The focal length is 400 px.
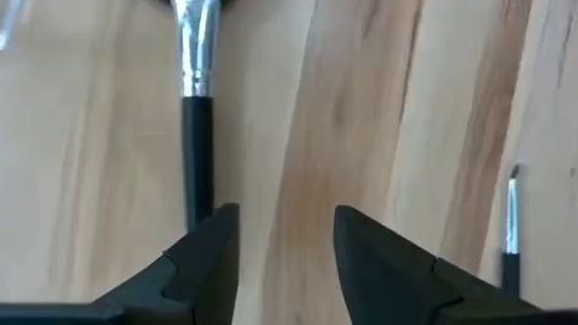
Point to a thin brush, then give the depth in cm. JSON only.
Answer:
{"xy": [510, 221], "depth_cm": 17.1}

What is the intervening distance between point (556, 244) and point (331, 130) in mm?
104

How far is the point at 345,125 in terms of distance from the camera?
16.4 centimetres

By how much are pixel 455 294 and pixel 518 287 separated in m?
0.13

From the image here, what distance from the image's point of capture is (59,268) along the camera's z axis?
15.5 centimetres

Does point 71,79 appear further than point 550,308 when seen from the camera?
No

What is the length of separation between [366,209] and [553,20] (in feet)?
0.36

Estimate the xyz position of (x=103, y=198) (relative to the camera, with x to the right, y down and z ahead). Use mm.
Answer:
(-75, 14, 156)

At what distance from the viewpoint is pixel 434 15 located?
0.543 ft

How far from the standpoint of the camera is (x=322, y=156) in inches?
6.43

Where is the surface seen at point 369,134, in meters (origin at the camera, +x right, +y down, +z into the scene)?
(0.032, -0.012, 0.165)

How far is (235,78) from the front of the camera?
159mm

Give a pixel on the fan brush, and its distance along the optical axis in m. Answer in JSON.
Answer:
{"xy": [194, 79], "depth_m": 0.154}

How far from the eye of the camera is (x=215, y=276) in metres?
0.07

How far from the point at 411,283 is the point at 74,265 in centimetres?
14.0

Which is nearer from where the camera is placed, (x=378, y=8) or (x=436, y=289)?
(x=436, y=289)

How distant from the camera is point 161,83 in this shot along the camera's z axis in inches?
6.16

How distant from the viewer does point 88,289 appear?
0.513ft

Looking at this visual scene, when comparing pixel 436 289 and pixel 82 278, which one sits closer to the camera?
pixel 436 289
